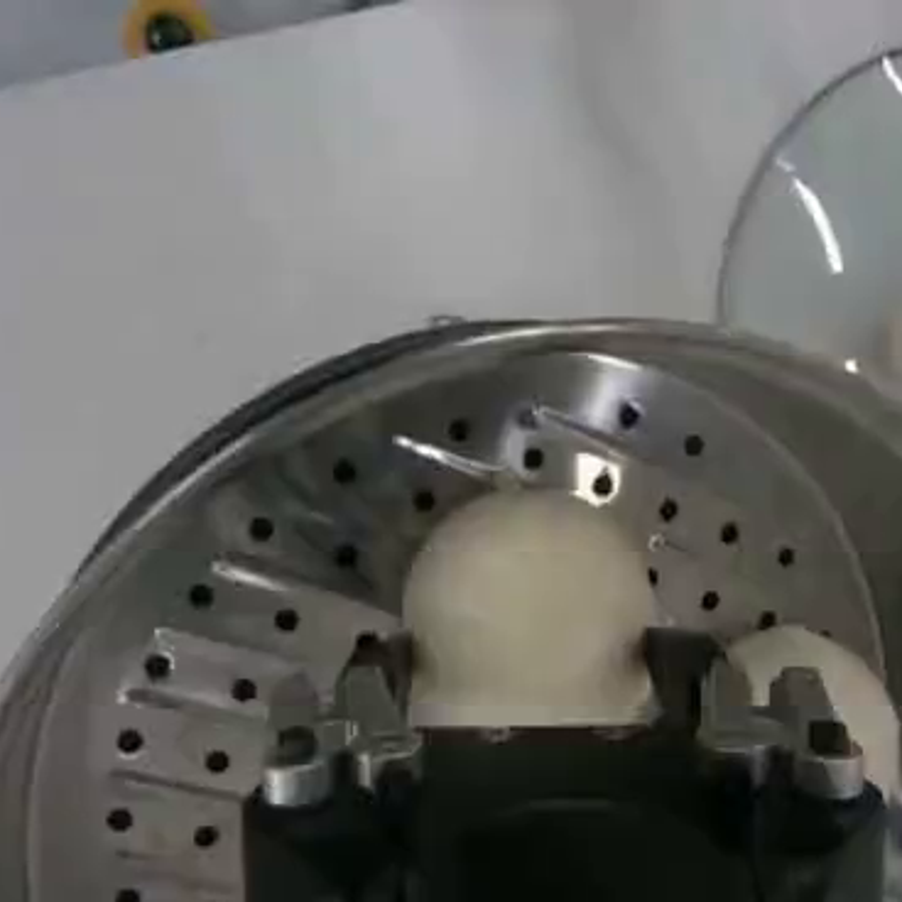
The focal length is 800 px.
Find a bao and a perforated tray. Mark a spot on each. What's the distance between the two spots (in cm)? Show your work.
Bao: at (530, 609), depth ~ 19.0 cm
Perforated tray: at (236, 663), depth ~ 22.8 cm
Offset across the image ~ 8.6 cm
Depth offset = 22.8 - 19.0 = 3.8 cm
Straight-line distance = sqrt(offset across the image**2 + depth offset**2) = sqrt(8.6**2 + 3.8**2) = 9.4 cm
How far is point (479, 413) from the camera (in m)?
0.239
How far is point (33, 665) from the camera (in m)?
0.146
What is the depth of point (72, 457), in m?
0.344
